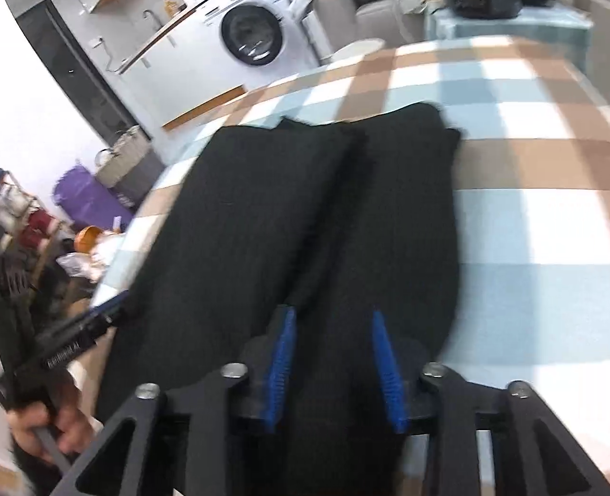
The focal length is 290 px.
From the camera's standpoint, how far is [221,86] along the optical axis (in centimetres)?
237.5

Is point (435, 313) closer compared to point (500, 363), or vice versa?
point (500, 363)

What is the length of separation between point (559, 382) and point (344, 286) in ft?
0.478

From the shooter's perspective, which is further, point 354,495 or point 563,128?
point 563,128

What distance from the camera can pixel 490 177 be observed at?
19.0cm

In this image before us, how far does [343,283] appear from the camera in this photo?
187 mm

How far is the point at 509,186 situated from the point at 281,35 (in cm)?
208.5

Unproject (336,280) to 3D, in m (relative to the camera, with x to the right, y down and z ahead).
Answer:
(0.021, 0.022, 0.192)

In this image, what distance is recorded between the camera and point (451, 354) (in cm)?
14.0

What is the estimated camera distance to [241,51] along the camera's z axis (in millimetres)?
1929

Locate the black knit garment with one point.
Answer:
(272,210)

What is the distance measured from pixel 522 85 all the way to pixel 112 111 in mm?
3646

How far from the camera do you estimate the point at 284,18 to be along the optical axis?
5.147ft

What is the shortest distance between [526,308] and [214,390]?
162 millimetres

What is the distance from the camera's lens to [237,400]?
7.2 cm

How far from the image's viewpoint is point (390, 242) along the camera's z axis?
18.6 centimetres

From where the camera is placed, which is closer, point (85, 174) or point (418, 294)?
point (418, 294)

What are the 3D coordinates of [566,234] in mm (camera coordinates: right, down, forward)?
(171, -8, 136)
